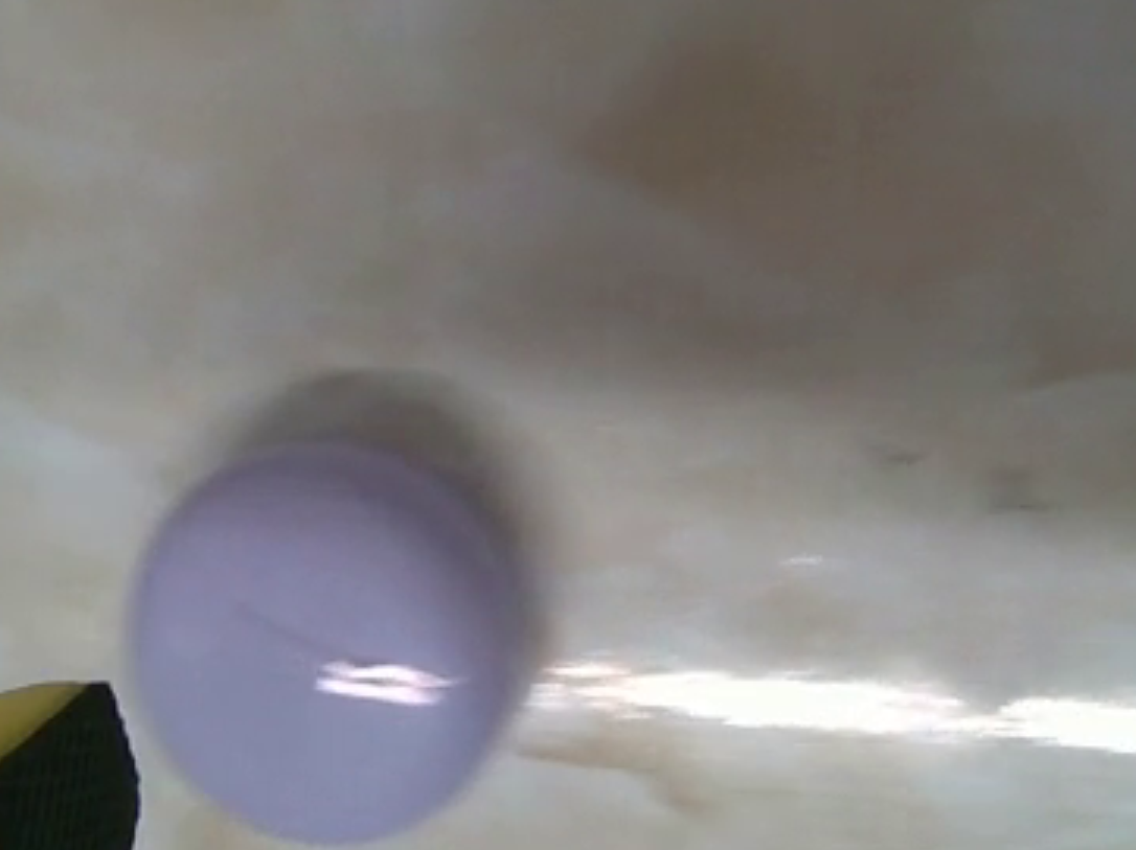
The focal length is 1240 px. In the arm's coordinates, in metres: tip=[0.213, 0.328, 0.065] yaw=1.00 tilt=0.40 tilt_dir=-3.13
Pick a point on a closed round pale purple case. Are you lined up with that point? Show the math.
Closed round pale purple case: pixel (331, 641)
Going straight down, the gripper lands at: (768, 519)
Error right in the image ≈ -0.048 m
Error up in the image ≈ -0.013 m
Image right, in the arm's axes = (cos(yaw), sin(yaw)) = (cos(1.00), sin(1.00)) = (0.540, 0.841)
Image up, in the arm's axes = (-sin(yaw), cos(yaw)) = (-0.841, 0.540)
Move = error right × image right + error up × image up = -0.048 × (0.540, 0.841) + (-0.013) × (-0.841, 0.540) = (-0.015, -0.047) m
New position = tip + move = (0.213, 0.328) + (-0.015, -0.047) = (0.198, 0.281) m
Length of the move = √((-0.015)² + (-0.047)²) = 0.049 m
Lined up (within 0.02 m)? 0.049 ≥ 0.02, so no
